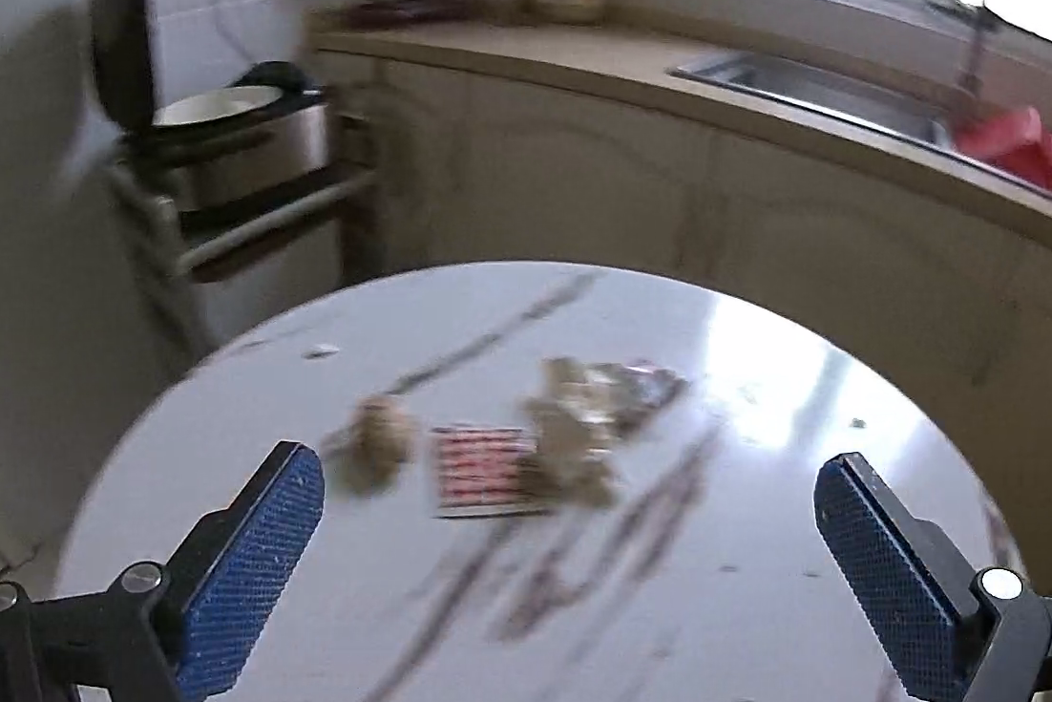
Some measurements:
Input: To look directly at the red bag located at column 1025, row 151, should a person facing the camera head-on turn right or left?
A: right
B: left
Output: B: left
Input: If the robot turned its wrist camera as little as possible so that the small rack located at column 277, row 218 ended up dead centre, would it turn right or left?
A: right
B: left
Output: B: left
